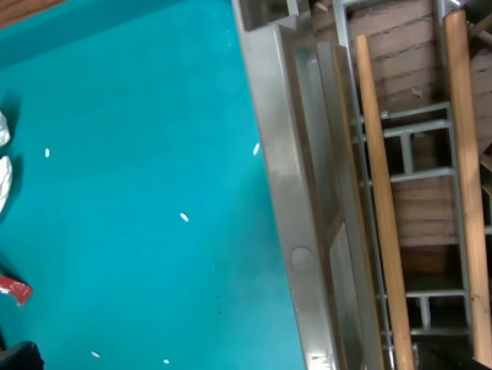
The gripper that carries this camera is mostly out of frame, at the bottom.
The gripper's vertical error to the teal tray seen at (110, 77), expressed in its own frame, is 5.2 centimetres up.
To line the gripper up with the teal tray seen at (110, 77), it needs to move 6.7 centimetres left.
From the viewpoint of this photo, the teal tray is 21.5 centimetres away.
